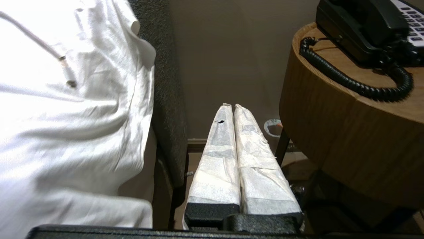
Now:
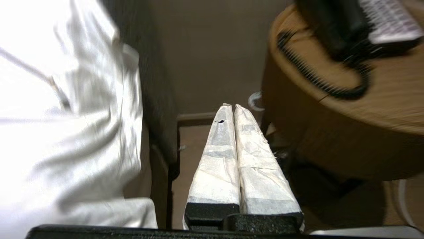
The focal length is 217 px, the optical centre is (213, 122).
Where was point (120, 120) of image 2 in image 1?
[127, 113]
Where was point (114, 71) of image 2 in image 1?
[129, 63]
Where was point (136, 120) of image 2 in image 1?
[144, 118]
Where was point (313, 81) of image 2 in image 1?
[343, 82]
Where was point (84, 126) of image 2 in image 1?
[86, 107]
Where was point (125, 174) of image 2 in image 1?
[123, 168]
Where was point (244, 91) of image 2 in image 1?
[260, 117]
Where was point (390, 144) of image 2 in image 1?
out of view
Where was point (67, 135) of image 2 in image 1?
[65, 112]
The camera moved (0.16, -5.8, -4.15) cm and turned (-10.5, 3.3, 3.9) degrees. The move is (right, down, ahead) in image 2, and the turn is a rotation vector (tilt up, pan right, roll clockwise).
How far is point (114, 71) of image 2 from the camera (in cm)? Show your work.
In image 1: (129, 63)
Lens distortion: small
With the camera's turn undone = (129, 63) rotated by (10.5, -3.3, -3.9) degrees = (102, 22)
Parallax in y = 22 - 71 = -49 px
Pixels from centre = 22 - 122 = -100 px
Depth = (focal length · move down - pixels from centre · move ahead) / parallax = (217 · (-5.8) - (-100) · (-4.15)) / (-49) = (-1258.6 - 415) / (-49) = -1673.6 / (-49) = 34.2 cm
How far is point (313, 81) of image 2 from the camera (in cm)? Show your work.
In image 1: (343, 82)
Lens distortion: small
With the camera's turn undone = (343, 82) rotated by (10.5, -3.3, -3.9) degrees = (329, 32)
Parallax in y = 32 - 81 = -49 px
Pixels from centre = 32 - 122 = -90 px
Depth = (focal length · move down - pixels from centre · move ahead) / parallax = (217 · (-5.8) - (-90) · (-4.15)) / (-49) = (-1258.6 - 373.5) / (-49) = -1632.1 / (-49) = 33.3 cm
